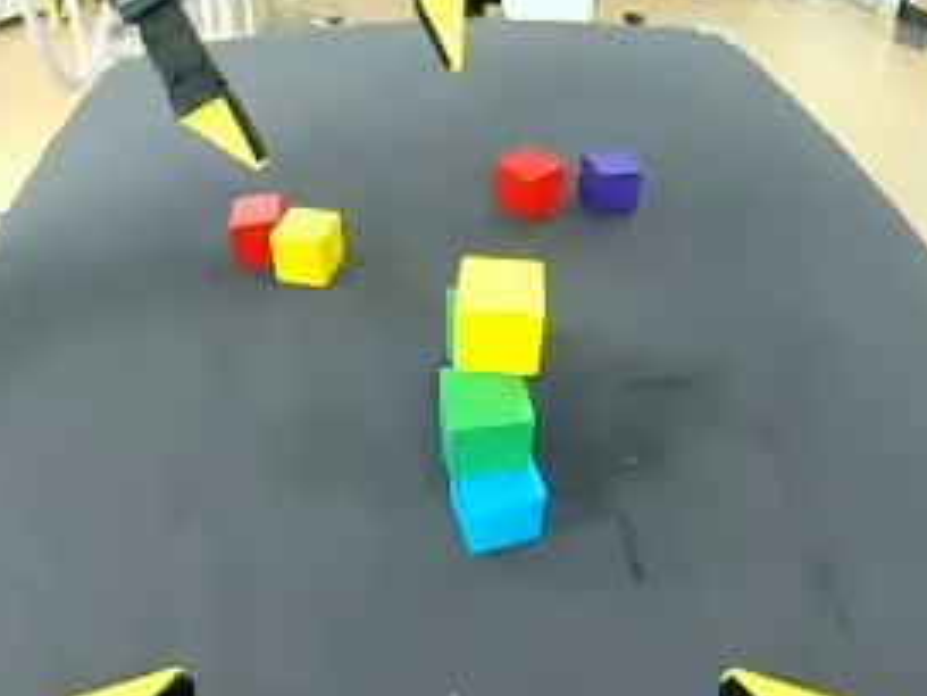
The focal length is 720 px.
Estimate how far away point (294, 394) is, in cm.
33.3
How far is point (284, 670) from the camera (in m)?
0.247
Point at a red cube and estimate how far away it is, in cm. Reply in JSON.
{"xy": [533, 179], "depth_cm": 41.2}
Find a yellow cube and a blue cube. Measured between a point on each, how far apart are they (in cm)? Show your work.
Yellow cube: pixel (502, 291), depth ≈ 24.8 cm
Blue cube: pixel (502, 506), depth ≈ 26.4 cm
Difference across the image ≈ 7.6 cm
Depth difference = 26.4 - 24.8 = 1.6 cm
Distance = √(difference across the image² + depth difference²) = √(7.6² + 1.6²) = 7.8 cm
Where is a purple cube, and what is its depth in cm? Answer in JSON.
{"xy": [608, 172], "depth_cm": 42.1}
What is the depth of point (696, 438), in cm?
32.4
